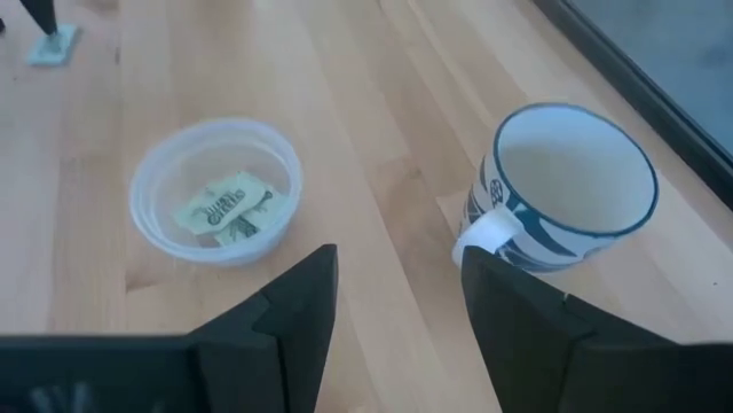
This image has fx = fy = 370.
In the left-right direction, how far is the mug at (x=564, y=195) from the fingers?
Close to 11.5 centimetres to the right.

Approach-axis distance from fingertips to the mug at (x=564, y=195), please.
The mug at (x=564, y=195): 12.5 centimetres.

